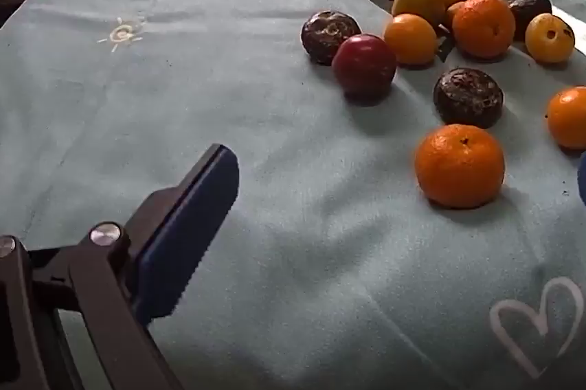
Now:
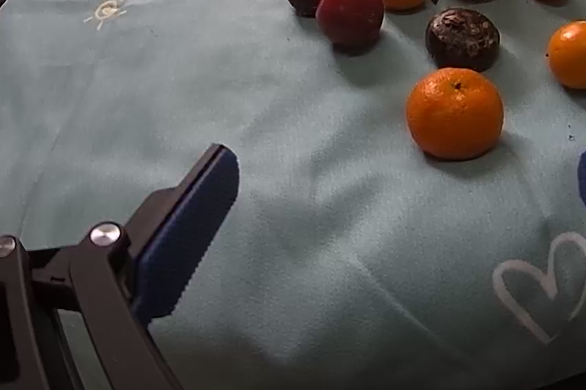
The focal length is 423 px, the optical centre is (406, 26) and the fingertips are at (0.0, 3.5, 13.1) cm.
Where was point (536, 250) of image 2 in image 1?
[530, 291]
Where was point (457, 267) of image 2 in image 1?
[458, 303]
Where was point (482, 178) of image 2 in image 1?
[483, 226]
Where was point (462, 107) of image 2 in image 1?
[468, 160]
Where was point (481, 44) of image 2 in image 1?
[487, 103]
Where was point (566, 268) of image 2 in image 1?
[557, 308]
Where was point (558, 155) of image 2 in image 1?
[553, 208]
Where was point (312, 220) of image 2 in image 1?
[324, 255]
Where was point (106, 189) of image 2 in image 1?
[115, 207]
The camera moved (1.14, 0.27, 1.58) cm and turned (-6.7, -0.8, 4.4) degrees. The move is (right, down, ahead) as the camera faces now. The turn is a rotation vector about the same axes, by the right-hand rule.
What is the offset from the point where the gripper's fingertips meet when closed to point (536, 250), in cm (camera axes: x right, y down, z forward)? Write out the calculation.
Match in image 1: (530, 291)
Lens distortion: too large to triangulate
Depth ≈ 13.9 cm
Right of the camera ≈ 4.9 cm
Down from the camera ≈ 8.5 cm
From the fingertips = (right, down, depth) - fingertips = (4.9, 8.5, 13.9) - (0.0, 3.5, 13.1) = (4.9, 5.0, 0.8) cm
If I closed now, would that point be between the fingertips? no
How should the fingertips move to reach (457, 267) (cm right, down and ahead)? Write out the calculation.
Match in image 1: (458, 303)
Lens distortion: too large to triangulate
Depth ≈ 13.5 cm
Right of the camera ≈ 1.8 cm
Down from the camera ≈ 8.8 cm
From the fingertips = (right, down, depth) - fingertips = (1.8, 8.8, 13.5) - (0.0, 3.5, 13.1) = (1.8, 5.3, 0.4) cm
If I closed now, would that point be between the fingertips? no
